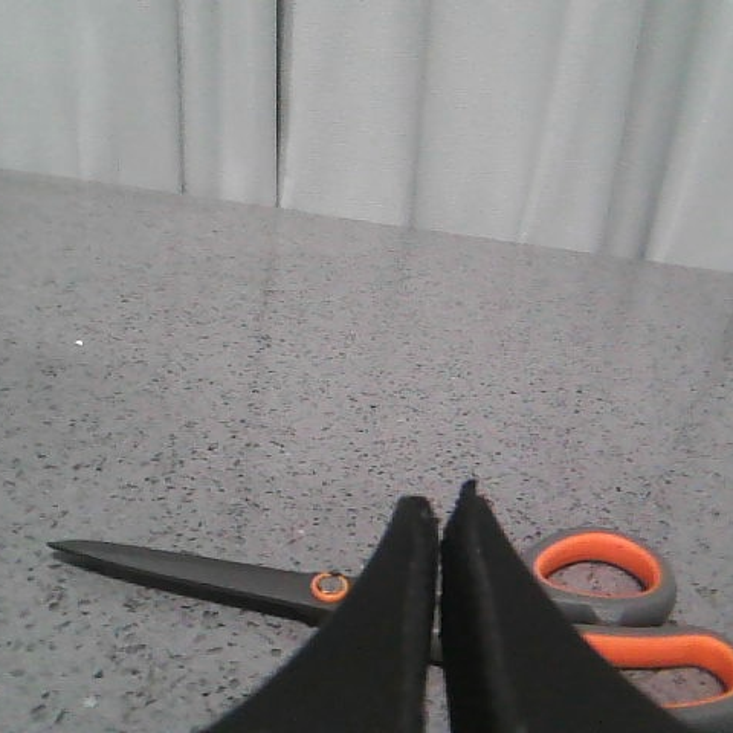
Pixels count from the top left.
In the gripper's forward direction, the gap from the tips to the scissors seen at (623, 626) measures 0.079 m.
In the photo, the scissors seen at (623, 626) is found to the right of the gripper.
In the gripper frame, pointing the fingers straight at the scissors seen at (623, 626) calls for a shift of 0.054 m to the right and 0.085 m down.
